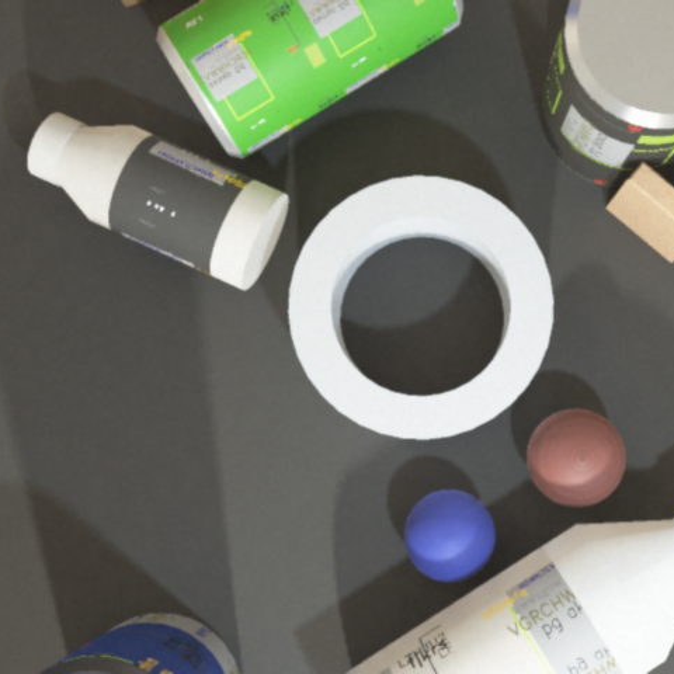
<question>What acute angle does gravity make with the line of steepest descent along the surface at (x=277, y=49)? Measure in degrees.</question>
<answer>Roughly 69 deg.</answer>
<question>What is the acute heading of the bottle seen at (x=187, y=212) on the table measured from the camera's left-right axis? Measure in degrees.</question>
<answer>Roughly 25 deg.</answer>
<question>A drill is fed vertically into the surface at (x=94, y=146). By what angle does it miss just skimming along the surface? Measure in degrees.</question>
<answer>Roughly 60 deg.</answer>
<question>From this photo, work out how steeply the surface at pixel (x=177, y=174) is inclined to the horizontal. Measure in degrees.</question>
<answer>Roughly 23 deg.</answer>
